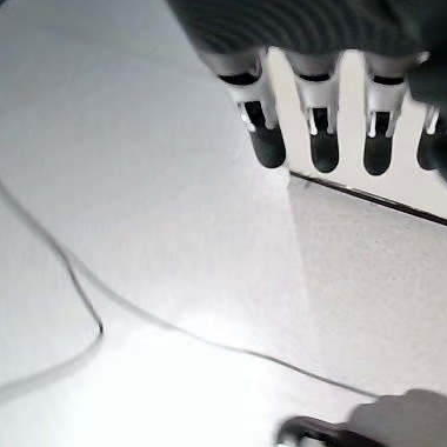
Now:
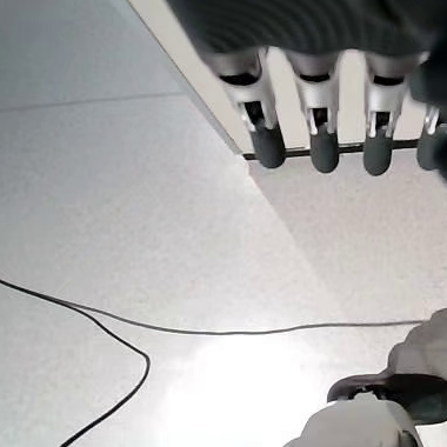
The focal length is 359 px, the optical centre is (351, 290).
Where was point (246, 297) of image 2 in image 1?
[237, 298]
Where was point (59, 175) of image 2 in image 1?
[116, 120]
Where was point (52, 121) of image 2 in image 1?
[131, 71]
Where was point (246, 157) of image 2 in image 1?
[290, 172]
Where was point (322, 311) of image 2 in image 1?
[302, 339]
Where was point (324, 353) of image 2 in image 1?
[287, 379]
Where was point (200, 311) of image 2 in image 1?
[190, 294]
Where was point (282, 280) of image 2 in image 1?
[277, 296]
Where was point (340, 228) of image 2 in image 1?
[349, 270]
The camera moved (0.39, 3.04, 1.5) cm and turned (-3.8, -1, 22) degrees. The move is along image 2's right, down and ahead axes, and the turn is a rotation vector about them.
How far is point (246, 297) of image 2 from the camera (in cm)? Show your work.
In image 1: (237, 298)
Lens distortion: small
Without the rotation = (237, 298) rotated by (3.8, 1, -22) degrees = (251, 315)
Shift in y = 315 − 297 = 18 px
Pixels from centre = 315 − 290 = 25 px
Depth = (focal length × move down − pixels from centre × move ahead) / shift = (359 × 3.04 − 25 × 1.5) / 18 = (1091.36 − 37.5) / 18 = 1053.86 / 18 = 58.5 cm
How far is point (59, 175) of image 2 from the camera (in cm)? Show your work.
In image 1: (116, 120)
Lens distortion: too large to triangulate
Estimated depth ≈ 64.9 cm
